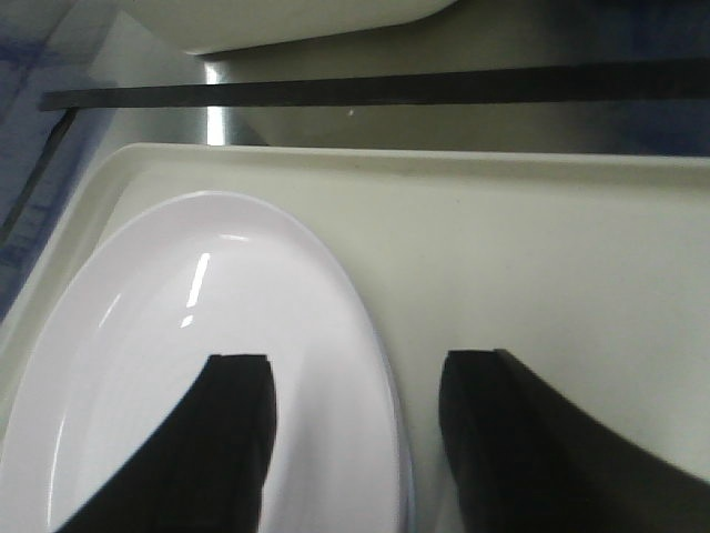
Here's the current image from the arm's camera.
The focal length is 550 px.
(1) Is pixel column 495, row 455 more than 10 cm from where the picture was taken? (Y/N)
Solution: N
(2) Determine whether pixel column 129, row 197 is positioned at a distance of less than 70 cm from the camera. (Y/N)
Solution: Y
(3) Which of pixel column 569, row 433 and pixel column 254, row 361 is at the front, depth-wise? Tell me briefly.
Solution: Pixel column 569, row 433 is closest.
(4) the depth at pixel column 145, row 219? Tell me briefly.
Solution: 23.8 cm from the camera.
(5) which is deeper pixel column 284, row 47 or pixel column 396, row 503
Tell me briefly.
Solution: The farther one is pixel column 284, row 47.
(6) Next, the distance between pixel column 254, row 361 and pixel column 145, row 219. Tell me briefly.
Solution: Just about 15.5 cm.
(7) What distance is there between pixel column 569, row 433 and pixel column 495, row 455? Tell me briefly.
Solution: Around 1.1 cm, point to point.
